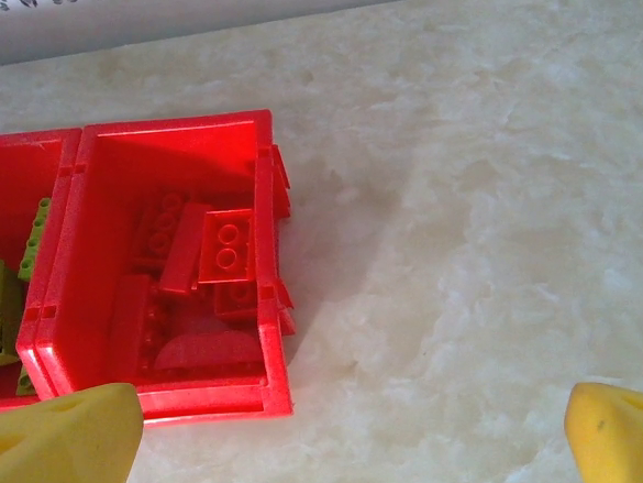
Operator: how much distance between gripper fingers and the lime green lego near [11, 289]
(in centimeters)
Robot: 30.1 cm
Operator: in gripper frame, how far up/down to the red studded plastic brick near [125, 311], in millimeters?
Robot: down 81 mm
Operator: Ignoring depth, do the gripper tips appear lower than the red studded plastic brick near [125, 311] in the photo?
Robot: yes
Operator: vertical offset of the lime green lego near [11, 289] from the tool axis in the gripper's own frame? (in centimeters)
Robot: down 8.2 cm
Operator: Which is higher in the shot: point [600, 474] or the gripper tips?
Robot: the gripper tips
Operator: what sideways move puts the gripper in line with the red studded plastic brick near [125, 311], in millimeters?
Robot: left 139 mm
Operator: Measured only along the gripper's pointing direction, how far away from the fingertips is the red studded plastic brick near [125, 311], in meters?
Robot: 0.151 m
